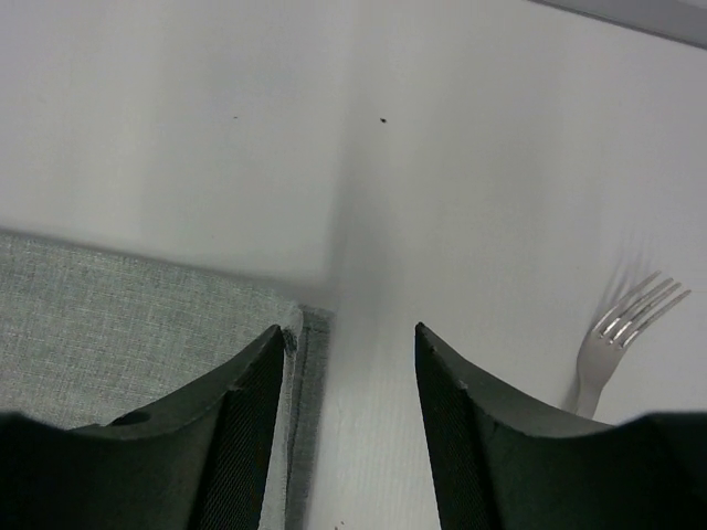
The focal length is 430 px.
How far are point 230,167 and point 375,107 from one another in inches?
2.91

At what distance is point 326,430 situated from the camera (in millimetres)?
205

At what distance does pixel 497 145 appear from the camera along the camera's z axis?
0.22m

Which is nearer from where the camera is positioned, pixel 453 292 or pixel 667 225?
pixel 453 292

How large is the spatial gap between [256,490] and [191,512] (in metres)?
0.04

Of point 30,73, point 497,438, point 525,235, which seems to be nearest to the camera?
point 497,438

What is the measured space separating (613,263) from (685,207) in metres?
0.06

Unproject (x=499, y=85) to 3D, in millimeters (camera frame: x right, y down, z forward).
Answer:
(75, -92, 218)

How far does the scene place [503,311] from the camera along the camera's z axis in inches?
8.71

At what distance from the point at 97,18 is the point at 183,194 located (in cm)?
8.2

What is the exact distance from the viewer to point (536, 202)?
8.80 inches

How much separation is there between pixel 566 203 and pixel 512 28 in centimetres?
9.5

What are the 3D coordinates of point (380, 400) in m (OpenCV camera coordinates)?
(0.014, 0.065, 0.210)

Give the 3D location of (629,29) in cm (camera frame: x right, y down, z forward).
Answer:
(15.1, -12.9, 23.3)

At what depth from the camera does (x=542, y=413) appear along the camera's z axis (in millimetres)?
75

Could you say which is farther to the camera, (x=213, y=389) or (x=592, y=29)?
(x=592, y=29)

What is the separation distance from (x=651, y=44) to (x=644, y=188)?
7.9 cm

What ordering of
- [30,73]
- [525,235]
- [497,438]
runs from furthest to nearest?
[525,235] > [30,73] > [497,438]

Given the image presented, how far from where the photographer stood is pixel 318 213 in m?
0.20

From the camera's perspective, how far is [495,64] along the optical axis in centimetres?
21.8

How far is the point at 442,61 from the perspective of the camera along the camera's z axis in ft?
0.70

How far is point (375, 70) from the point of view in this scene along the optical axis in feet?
0.68

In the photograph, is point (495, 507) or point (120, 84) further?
point (120, 84)
